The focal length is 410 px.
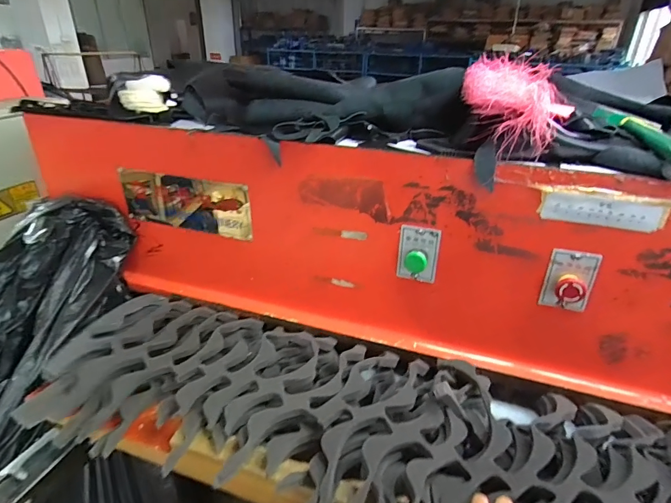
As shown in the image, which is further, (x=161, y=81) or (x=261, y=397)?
(x=161, y=81)

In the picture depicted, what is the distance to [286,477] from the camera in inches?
20.59

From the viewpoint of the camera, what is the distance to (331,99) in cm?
69.6

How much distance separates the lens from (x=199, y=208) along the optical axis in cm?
76.3

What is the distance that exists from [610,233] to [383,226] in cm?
29.4

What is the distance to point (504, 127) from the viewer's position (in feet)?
1.60

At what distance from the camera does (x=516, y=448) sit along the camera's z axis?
0.56 meters

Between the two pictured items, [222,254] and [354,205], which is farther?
[222,254]

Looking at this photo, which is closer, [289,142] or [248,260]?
[289,142]

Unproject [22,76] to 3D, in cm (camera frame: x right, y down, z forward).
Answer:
(-100.6, -56.3, 132.2)

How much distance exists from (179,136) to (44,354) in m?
0.45

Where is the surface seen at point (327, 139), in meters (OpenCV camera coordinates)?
(-0.012, -0.163, 0.591)

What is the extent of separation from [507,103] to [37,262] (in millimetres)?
822

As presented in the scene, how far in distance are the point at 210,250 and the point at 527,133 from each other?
573 millimetres

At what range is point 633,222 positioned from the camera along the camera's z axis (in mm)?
481

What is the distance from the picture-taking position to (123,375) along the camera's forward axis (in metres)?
0.67

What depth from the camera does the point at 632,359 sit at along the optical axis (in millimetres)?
580

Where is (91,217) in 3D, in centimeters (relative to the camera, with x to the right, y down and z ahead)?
(-46.6, -6.4, 78.3)

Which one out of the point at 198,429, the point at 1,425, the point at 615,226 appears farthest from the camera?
the point at 1,425

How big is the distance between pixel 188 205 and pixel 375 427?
514 mm

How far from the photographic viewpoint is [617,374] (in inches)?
23.57

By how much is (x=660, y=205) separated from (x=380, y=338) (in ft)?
1.44

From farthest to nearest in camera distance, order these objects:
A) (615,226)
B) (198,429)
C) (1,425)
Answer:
(1,425)
(198,429)
(615,226)
